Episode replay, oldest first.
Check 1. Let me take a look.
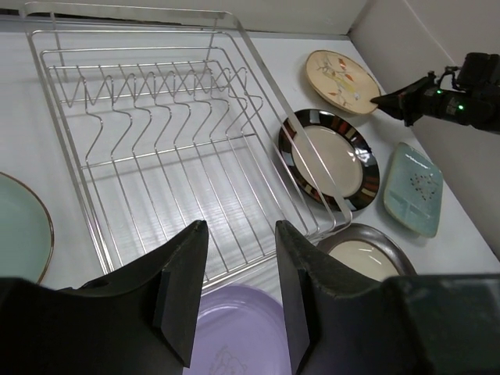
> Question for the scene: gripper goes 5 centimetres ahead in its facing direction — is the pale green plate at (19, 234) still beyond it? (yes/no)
Yes
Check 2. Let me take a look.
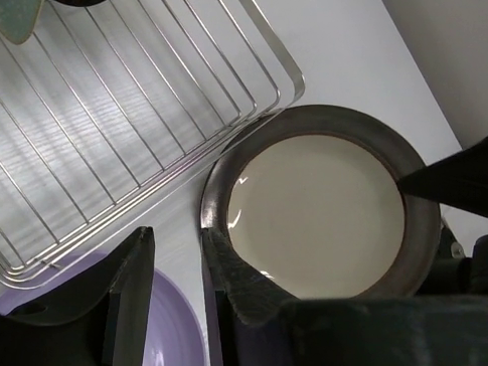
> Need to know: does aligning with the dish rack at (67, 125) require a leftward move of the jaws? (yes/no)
Yes
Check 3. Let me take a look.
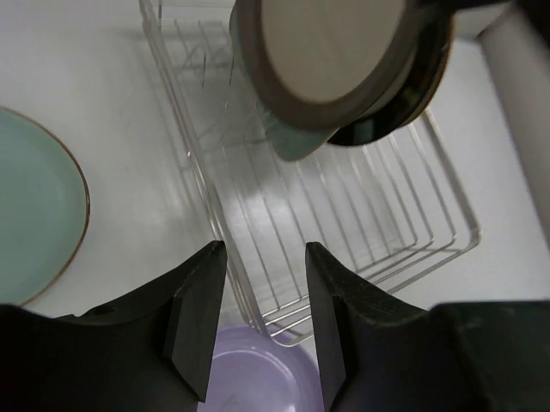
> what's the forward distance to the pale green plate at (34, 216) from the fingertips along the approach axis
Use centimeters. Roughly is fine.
11
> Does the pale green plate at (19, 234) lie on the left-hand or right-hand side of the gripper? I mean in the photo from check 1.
left
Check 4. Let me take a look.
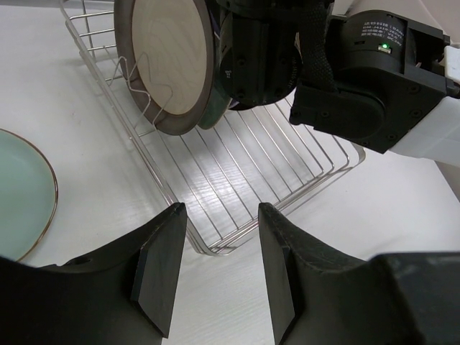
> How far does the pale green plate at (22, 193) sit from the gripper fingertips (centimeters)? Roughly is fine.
32
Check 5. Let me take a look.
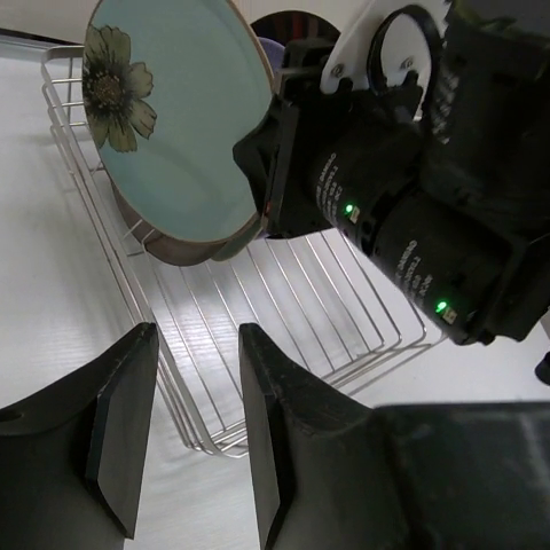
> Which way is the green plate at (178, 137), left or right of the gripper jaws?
left
